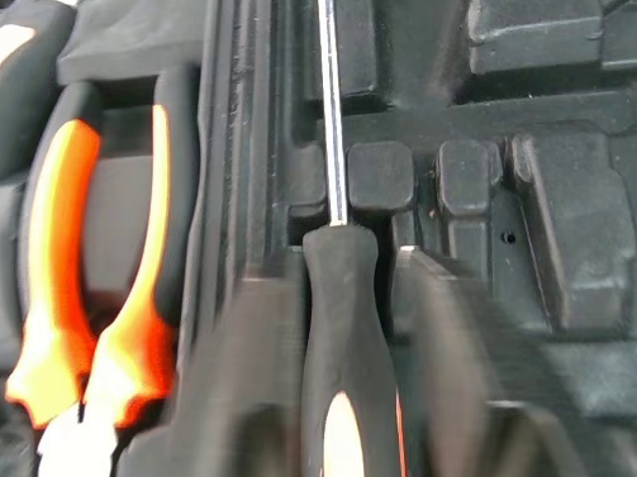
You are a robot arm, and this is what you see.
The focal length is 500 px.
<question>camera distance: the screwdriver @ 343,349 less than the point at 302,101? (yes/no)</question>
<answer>yes</answer>
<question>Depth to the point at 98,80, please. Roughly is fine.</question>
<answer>16 centimeters</answer>
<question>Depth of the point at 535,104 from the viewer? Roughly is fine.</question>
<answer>14 centimeters</answer>
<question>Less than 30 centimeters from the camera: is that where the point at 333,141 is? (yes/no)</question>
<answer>yes</answer>
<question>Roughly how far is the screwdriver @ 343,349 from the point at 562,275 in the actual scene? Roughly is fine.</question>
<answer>5 centimeters</answer>
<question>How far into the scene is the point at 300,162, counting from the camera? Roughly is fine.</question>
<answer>14 centimeters</answer>
